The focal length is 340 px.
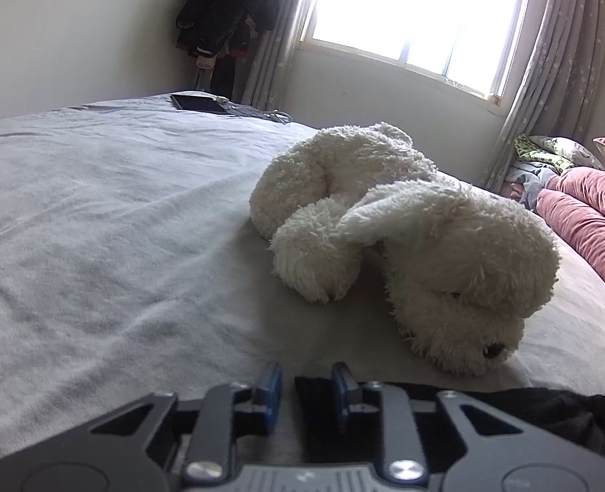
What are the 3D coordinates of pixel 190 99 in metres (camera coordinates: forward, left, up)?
(1.135, 0.402, 0.545)

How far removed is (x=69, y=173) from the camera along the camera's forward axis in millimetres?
328

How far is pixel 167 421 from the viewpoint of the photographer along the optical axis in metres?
0.075

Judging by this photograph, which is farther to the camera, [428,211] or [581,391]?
[581,391]

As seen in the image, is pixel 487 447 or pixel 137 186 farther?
pixel 137 186

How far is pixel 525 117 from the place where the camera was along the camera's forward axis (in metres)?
1.687

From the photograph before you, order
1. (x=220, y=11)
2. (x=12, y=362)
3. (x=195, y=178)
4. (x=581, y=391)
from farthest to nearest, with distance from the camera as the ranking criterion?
(x=220, y=11) > (x=195, y=178) > (x=581, y=391) > (x=12, y=362)

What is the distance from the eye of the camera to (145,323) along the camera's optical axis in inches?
6.44

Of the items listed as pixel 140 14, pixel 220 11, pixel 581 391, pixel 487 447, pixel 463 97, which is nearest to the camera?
pixel 487 447

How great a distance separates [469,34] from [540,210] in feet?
5.271

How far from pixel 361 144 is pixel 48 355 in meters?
0.290

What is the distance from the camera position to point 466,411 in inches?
3.05

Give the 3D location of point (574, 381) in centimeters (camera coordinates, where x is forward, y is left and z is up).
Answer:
(21.6, -24.3, -11.0)

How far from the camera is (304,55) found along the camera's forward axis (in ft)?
6.727

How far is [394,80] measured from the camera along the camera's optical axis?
1993 mm

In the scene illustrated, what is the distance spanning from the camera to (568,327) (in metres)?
0.312

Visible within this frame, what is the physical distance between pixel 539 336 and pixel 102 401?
1.171 feet

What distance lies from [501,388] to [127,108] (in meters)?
1.038

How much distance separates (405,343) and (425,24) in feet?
8.060

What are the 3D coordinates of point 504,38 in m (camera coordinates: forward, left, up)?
(1.738, -1.355, 1.479)

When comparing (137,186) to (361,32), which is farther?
(361,32)

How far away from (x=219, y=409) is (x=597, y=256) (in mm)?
969

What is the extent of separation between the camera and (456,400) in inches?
3.22
